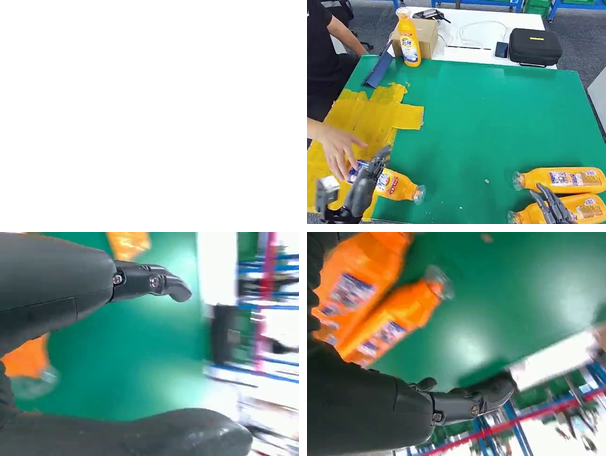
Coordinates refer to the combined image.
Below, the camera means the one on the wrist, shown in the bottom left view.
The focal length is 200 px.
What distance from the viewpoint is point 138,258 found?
0.509m

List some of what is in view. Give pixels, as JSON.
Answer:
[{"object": "bottle", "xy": [26, 363]}]

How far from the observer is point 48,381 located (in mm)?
333

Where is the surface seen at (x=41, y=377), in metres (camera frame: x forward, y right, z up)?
(0.322, -0.179, -0.055)

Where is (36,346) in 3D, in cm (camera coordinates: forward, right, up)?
(31.1, -18.2, -0.4)

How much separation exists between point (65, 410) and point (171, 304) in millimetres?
460

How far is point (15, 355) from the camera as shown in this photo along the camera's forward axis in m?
0.285

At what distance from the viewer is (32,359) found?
308mm

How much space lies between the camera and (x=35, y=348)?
31.0cm

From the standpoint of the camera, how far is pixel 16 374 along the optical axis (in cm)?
28.8

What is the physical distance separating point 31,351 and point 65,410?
136 mm

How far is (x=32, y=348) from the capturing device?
30.6 cm

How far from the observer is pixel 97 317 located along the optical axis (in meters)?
0.414
